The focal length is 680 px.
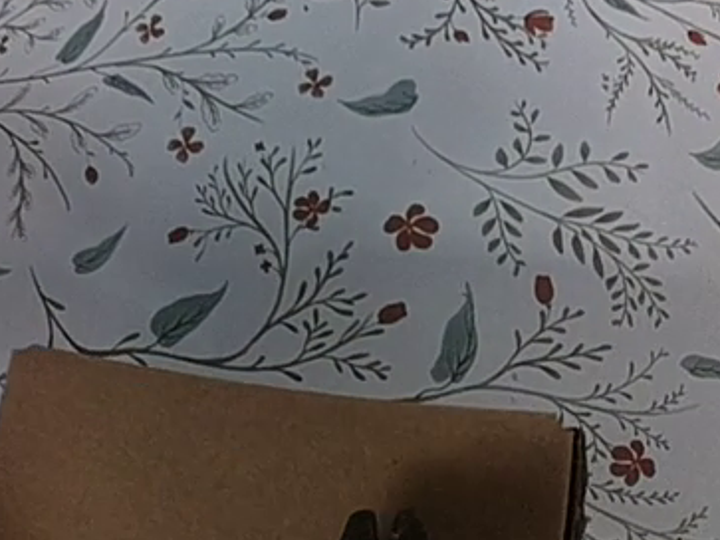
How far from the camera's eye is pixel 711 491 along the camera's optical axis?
0.186 meters

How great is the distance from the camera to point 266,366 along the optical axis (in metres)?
0.222

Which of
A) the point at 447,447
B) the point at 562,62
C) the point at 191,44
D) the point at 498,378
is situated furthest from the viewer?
the point at 191,44

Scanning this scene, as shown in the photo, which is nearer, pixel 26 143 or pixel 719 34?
pixel 719 34

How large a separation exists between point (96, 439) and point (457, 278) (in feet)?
0.433

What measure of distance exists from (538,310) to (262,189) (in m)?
0.104

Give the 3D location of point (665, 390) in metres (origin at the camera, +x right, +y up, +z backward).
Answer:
(0.096, -0.040, -0.197)

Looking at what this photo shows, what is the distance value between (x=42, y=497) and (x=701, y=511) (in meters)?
0.182

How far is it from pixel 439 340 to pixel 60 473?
5.06 inches

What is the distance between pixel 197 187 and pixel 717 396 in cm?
19.4

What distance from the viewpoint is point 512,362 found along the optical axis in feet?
0.683

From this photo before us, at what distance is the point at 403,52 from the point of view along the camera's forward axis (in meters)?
0.243

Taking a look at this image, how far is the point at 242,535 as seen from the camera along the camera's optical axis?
0.109 meters

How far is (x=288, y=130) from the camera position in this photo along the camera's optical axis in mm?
243

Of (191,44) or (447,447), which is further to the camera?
(191,44)

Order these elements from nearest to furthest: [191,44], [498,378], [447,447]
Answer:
1. [447,447]
2. [498,378]
3. [191,44]

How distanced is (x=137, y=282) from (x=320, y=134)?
0.282ft

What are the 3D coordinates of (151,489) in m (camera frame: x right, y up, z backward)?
(-0.037, -0.040, -0.114)

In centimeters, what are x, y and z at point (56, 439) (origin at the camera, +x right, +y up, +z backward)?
(-5.8, -3.4, -11.9)

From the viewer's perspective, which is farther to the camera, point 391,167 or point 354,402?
point 391,167

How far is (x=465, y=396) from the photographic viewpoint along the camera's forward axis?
20.8cm

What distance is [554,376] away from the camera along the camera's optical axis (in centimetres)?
20.5

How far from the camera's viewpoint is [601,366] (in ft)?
0.665
